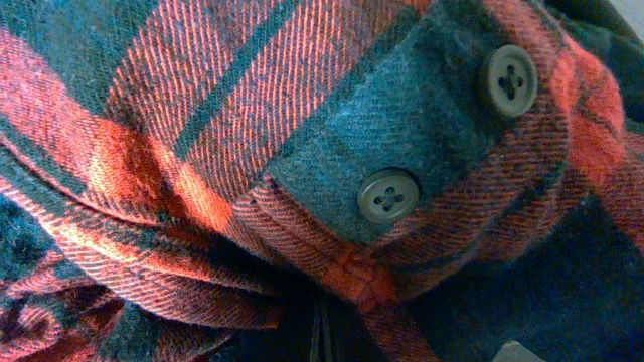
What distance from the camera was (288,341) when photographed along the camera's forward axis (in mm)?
58

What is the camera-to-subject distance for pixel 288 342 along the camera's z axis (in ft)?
0.191

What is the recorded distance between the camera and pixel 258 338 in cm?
8.3

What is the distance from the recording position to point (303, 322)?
65 millimetres

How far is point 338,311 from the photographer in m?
0.070
